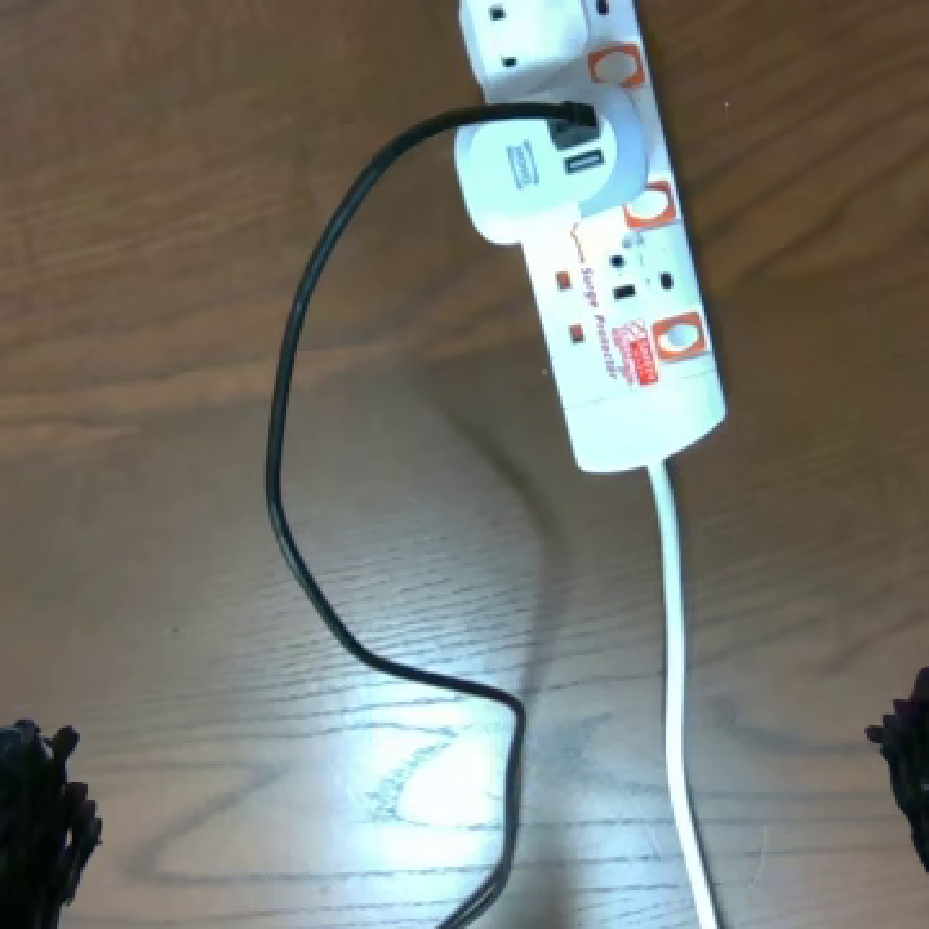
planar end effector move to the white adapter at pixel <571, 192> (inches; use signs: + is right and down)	1.7, -1.3
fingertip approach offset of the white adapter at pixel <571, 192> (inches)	9.6
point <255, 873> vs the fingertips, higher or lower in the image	lower
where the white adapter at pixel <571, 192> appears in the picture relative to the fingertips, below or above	above
